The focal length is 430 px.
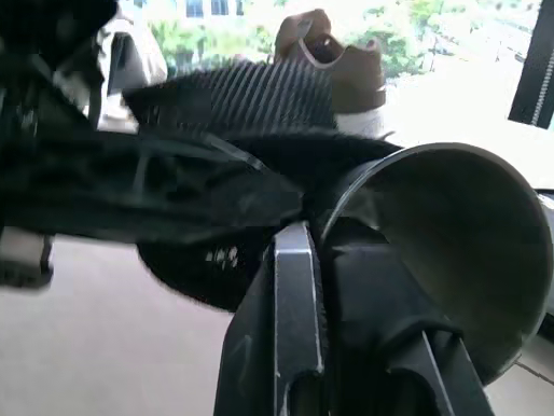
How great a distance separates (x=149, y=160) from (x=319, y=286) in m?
0.055

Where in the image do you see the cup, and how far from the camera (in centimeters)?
(453,243), 12.8 centimeters

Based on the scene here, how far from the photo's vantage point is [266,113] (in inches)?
5.02

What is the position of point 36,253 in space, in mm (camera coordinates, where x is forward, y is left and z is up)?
(109, 62, -12)

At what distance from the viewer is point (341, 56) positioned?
0.419 meters

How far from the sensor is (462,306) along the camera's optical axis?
11.8cm

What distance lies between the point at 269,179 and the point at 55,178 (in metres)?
0.051

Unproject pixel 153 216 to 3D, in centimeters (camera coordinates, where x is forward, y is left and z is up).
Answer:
(10.0, 2.9, -0.2)

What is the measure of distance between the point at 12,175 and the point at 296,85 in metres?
0.084

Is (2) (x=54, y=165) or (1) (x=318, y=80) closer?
(2) (x=54, y=165)

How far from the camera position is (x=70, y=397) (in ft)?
0.638

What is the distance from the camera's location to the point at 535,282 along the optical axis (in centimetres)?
10.4

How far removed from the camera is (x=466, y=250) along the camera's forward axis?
0.124 m

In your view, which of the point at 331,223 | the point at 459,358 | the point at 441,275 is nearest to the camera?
the point at 459,358

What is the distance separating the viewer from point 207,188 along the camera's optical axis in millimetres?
104

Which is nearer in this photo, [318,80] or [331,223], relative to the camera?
[331,223]

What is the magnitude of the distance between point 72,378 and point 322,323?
0.616 feet

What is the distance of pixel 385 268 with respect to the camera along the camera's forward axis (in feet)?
0.224
